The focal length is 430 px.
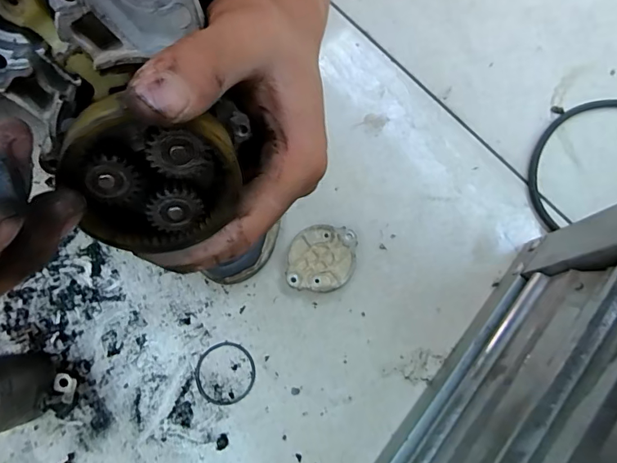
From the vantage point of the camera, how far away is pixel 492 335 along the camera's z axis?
1.237ft

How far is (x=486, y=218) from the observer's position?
0.461 m

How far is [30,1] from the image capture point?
14.2 centimetres

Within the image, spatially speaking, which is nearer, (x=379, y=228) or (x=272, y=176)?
(x=272, y=176)

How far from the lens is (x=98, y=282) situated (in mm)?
435

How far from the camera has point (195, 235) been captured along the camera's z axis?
16.7cm

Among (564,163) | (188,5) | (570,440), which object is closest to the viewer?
(188,5)

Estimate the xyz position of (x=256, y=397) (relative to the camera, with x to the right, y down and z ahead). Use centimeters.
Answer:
(-4.9, 15.8, 41.0)

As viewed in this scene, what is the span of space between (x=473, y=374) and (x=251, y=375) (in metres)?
0.201

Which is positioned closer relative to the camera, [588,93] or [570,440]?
[570,440]

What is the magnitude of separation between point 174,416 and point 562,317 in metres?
0.342

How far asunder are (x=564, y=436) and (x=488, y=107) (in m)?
0.382

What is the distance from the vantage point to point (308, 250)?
0.428 metres

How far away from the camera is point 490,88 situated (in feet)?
1.654

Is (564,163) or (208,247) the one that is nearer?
(208,247)

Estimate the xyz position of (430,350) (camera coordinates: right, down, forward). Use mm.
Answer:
(121, 117, 423)

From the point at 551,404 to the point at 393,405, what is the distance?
0.193 metres

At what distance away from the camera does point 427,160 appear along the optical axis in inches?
18.78

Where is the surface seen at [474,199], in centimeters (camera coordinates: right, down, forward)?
(18.0, -3.5, 46.6)

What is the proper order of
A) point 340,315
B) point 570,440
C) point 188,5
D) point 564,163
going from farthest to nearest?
point 564,163
point 340,315
point 570,440
point 188,5

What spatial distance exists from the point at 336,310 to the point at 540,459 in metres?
0.234

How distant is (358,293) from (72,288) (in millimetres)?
290

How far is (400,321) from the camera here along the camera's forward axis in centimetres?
43.1
